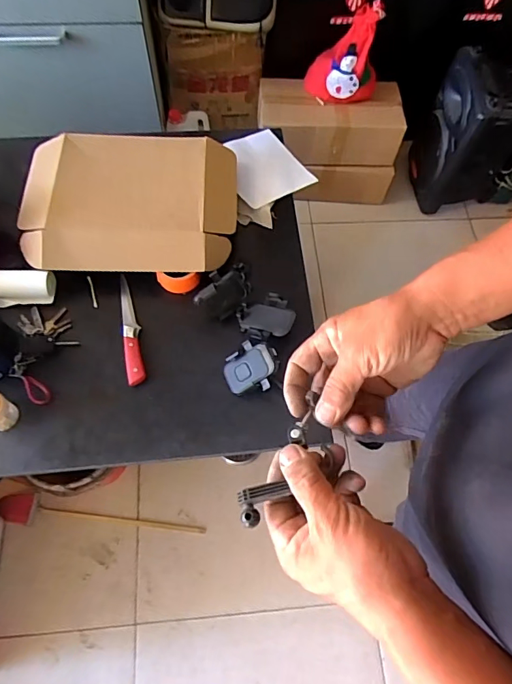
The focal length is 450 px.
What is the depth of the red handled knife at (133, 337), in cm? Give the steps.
Opposite edges: (124, 276), (137, 386)
Physical span across the line of sight ≈ 21.7 cm
Span in the image = √((137 − 124)² + (386 − 276)²) = 111 px
Distance from the camera = focal length × physical span / span in the image = 450 × 21.7 / 111 = 88.0 cm
